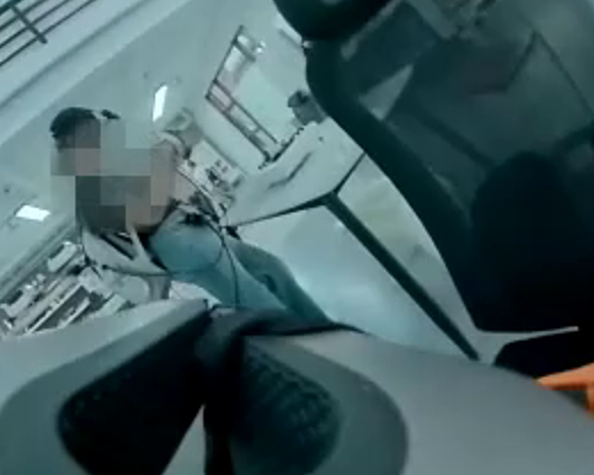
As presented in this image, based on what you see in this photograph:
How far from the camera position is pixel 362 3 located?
0.365 meters

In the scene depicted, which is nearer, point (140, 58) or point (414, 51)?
point (414, 51)

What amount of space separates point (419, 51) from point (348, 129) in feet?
0.530

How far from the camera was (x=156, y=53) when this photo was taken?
3.564 metres

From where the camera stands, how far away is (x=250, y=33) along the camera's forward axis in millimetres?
4524

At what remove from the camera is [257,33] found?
4.447m

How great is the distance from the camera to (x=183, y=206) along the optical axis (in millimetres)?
1292

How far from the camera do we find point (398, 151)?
18.94 inches

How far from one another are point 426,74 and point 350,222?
25.65 inches

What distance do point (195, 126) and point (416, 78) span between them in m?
6.340

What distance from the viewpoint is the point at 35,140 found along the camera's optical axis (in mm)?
2713

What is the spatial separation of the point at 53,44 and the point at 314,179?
2.806m

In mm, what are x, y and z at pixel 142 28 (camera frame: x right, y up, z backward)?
(-1431, 1970, -2642)

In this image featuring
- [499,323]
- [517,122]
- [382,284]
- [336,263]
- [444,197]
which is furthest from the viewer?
[336,263]

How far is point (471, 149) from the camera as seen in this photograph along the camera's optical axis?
1.356 feet

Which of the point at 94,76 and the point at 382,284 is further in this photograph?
the point at 94,76

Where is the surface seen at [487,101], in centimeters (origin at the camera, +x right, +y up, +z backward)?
(22.5, 14.0, -36.9)

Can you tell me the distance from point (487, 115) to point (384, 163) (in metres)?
0.162

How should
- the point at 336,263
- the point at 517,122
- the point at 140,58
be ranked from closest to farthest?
the point at 517,122, the point at 336,263, the point at 140,58

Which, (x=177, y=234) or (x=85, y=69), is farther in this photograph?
(x=85, y=69)

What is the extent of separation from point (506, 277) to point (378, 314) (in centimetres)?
130.5

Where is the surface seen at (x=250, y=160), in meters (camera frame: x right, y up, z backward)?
(-0.865, 1.434, -6.455)

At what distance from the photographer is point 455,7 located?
32.5 cm
